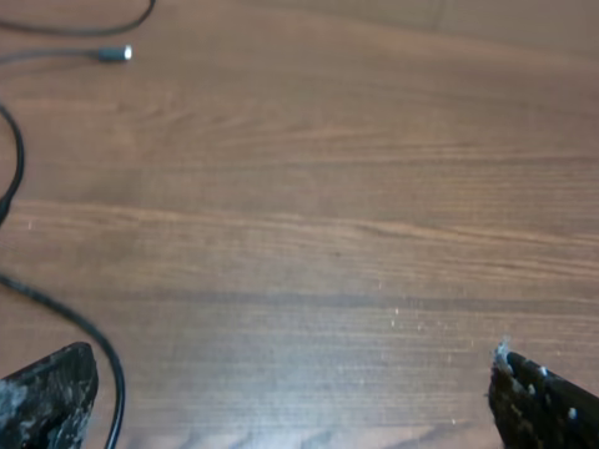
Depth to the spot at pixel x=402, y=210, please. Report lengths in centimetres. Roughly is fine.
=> The depth is 37 centimetres.
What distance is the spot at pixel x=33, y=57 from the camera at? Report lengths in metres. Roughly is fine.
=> 0.40 metres, roughly.
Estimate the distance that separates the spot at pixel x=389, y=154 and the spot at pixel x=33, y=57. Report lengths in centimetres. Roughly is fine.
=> That's roughly 37 centimetres.
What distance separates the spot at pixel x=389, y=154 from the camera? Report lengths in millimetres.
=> The depth is 411 millimetres.
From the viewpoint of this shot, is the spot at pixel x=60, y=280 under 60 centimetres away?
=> yes
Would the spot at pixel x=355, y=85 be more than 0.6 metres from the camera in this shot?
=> no
